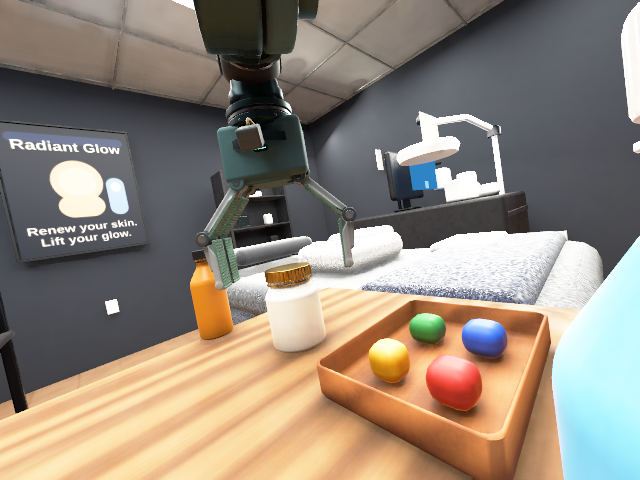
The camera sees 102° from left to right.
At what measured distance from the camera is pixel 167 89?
282.1 cm

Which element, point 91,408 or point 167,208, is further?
point 167,208

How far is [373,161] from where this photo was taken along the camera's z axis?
3.64 meters

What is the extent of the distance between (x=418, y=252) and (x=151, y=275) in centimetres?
271.7

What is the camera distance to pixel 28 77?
88.50 inches

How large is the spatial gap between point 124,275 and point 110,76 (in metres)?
1.93

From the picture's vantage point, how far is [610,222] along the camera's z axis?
2.12m

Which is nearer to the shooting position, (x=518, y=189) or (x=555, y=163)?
(x=555, y=163)

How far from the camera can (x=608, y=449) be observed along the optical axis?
0.119ft

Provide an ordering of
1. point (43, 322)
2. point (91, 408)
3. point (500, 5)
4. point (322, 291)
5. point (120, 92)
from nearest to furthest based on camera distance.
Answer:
point (91, 408), point (322, 291), point (43, 322), point (500, 5), point (120, 92)

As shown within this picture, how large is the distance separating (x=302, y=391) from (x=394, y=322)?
135 millimetres

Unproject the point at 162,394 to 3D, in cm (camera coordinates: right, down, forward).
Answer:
(-16.7, 16.3, 27.2)

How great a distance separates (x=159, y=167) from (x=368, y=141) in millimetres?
2658

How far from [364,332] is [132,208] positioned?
3.07 metres

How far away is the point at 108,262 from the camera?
2.52 meters

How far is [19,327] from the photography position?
2108mm

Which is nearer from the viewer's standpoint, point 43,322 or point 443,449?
point 443,449

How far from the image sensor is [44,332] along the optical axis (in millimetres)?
2199

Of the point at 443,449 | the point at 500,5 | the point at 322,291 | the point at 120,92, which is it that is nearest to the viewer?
the point at 443,449

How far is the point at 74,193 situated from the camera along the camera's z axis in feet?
7.64

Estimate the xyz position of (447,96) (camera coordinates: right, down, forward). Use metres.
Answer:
(1.401, -1.577, 2.829)

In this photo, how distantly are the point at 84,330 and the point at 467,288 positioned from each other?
10.357 ft

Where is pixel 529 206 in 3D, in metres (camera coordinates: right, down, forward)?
(2.013, -0.322, 2.473)
